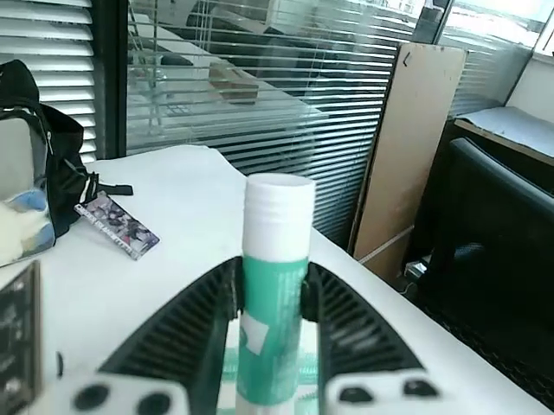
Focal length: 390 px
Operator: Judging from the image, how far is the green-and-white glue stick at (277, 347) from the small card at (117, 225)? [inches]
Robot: 16.3 inches.
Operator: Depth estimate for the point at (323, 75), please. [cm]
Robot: 90.9 centimeters.
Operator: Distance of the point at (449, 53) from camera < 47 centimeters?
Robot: Nope.
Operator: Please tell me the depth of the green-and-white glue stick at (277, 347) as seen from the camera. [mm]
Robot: 130 millimeters.
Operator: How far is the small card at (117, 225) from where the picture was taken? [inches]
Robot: 19.2 inches.
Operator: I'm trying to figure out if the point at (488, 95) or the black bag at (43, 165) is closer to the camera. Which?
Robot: The black bag at (43, 165).
